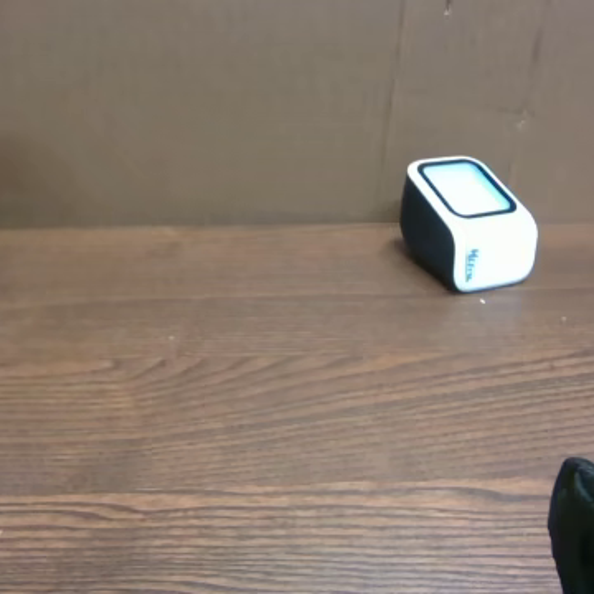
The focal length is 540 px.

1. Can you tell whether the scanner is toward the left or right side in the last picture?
right
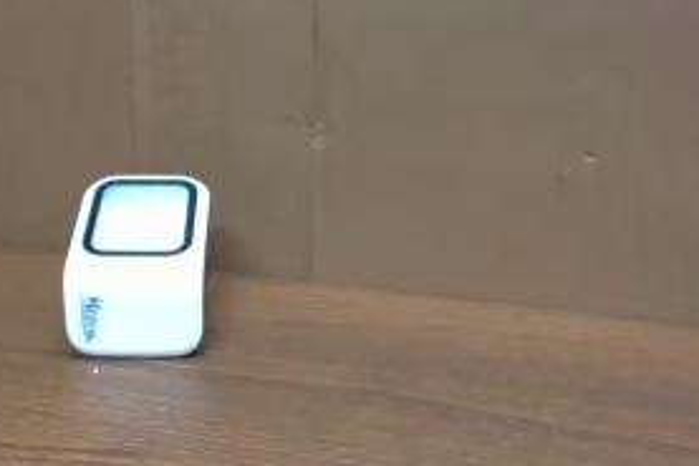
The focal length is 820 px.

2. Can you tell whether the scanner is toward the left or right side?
left
